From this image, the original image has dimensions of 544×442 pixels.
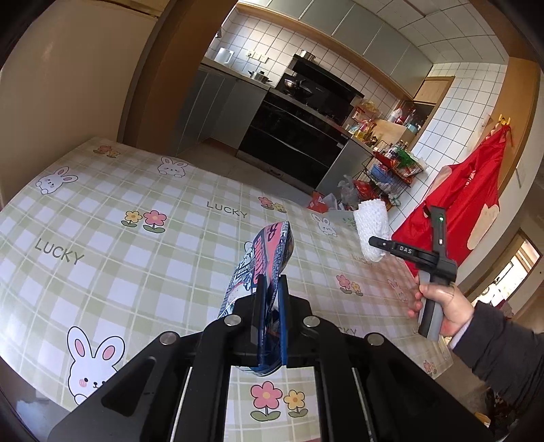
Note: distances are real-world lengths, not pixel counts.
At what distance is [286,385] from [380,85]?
2.912 metres

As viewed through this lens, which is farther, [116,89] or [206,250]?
[116,89]

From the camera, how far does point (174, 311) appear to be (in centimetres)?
22.6

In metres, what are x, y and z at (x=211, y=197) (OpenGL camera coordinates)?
(-0.131, 0.065, -0.450)

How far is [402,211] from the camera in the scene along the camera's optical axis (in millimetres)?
1409

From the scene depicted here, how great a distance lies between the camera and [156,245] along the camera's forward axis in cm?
28.4

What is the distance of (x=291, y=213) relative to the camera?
0.574m

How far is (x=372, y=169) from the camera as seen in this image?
5.020 ft

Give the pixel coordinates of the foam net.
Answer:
[371, 228]

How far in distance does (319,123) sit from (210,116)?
102.0cm

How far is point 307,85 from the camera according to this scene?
193.5cm

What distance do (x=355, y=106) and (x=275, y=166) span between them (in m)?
1.244

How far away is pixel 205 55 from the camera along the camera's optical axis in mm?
1703

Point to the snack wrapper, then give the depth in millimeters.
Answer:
(269,272), 120 millimeters

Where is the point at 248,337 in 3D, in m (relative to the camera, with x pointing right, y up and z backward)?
(-0.008, -0.040, -0.068)

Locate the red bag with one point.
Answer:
(476, 204)

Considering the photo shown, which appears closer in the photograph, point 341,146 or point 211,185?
point 211,185

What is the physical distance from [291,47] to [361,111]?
1143mm

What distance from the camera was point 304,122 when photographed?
71.41 inches

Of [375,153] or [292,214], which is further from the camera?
[375,153]
